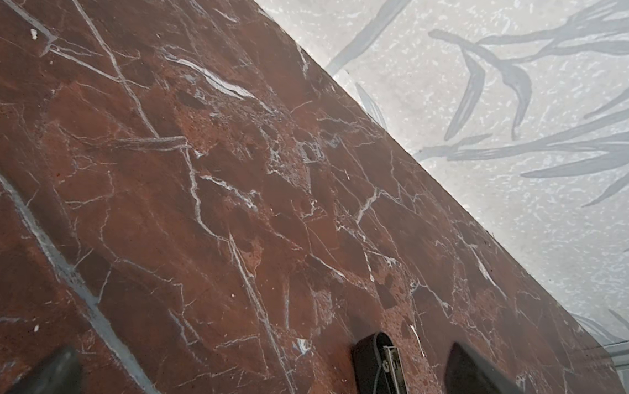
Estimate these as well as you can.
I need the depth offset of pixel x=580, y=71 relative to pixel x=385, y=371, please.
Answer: 0.235 m
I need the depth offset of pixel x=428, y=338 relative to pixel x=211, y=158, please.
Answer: 0.114 m
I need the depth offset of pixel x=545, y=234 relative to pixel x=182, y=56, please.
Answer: 0.405 m
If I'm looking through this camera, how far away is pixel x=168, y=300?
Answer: 0.223 m
